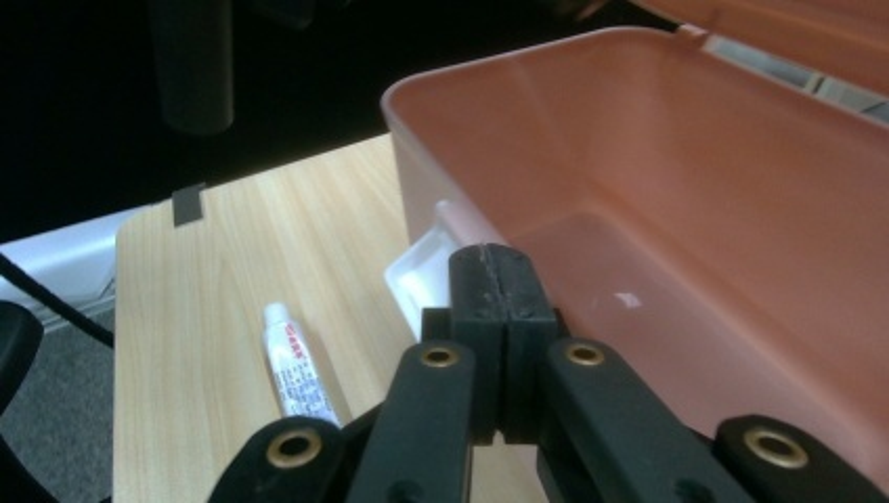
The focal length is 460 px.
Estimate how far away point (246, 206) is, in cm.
35.1
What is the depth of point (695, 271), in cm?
27.1
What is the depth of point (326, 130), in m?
1.051
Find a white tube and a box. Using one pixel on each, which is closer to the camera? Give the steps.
White tube: at (305, 401), depth ~ 22.0 cm
Box: at (684, 185), depth ~ 25.7 cm
Compare the depths: 22.0 < 25.7
Closer: white tube
